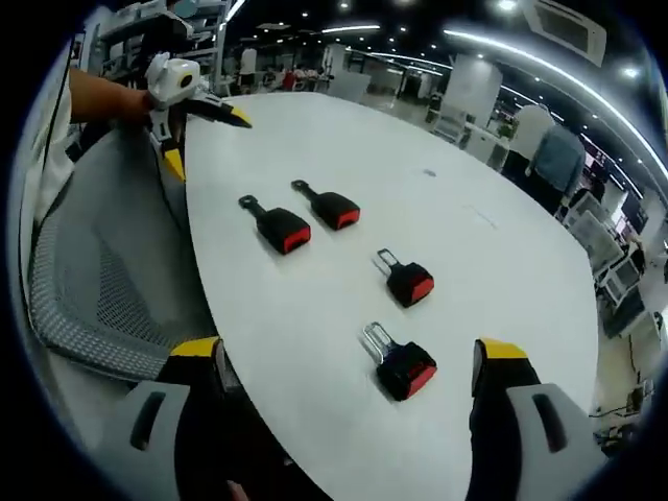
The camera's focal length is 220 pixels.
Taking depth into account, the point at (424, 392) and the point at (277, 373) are 16.9 centimetres apart.
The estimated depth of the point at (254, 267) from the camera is 29.0 centimetres.
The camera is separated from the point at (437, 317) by 28.8 centimetres.
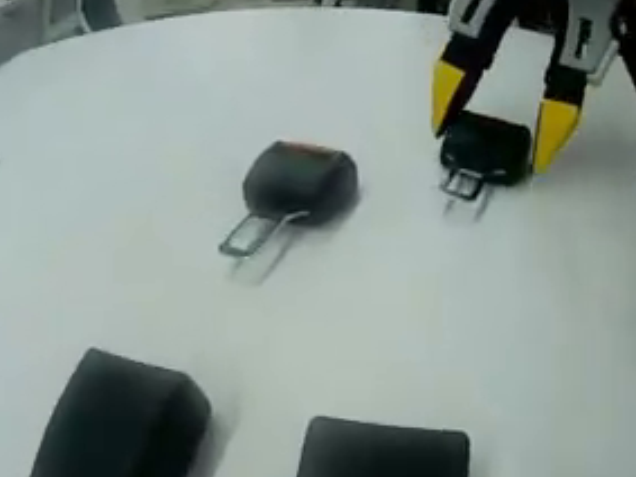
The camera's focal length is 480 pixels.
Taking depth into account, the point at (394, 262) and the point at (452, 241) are 3.5 centimetres apart.
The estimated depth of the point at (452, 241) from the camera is 24.1 centimetres.
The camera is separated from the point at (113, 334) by 21.1 centimetres.
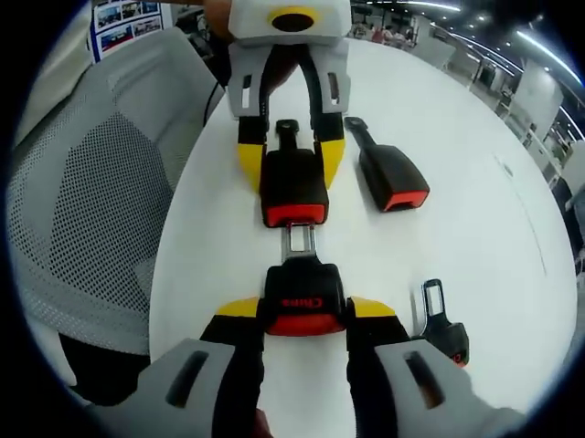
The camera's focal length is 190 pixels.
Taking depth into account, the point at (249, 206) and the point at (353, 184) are 10.7 centimetres apart.
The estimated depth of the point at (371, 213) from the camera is 17.7 centimetres.
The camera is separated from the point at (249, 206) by 17.7 centimetres.
